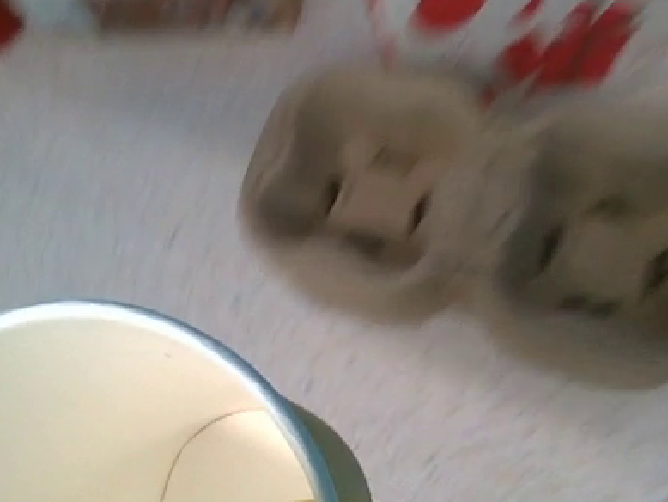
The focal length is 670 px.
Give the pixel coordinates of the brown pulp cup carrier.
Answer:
[514, 219]

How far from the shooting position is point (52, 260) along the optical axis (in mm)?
451

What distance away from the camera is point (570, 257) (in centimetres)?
30.5

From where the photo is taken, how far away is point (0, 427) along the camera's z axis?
11.8cm

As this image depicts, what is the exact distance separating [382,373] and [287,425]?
0.289 m

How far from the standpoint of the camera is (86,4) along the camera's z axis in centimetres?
47.6

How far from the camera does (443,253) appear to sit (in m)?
0.288

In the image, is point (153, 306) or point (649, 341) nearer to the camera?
point (649, 341)

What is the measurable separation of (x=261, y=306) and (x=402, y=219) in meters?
0.115

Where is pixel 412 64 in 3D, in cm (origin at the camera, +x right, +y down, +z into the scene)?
(4.0, -9.3, 34.3)

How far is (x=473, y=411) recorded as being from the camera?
349 millimetres

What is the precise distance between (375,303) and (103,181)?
0.251m

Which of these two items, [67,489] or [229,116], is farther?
[229,116]

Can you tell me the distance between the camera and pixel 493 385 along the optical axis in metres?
0.352

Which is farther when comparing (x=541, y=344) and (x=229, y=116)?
(x=229, y=116)

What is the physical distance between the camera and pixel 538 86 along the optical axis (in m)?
0.385

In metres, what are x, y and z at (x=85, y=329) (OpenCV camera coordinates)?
(-0.039, 0.012, 0.103)

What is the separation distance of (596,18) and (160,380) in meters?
0.306
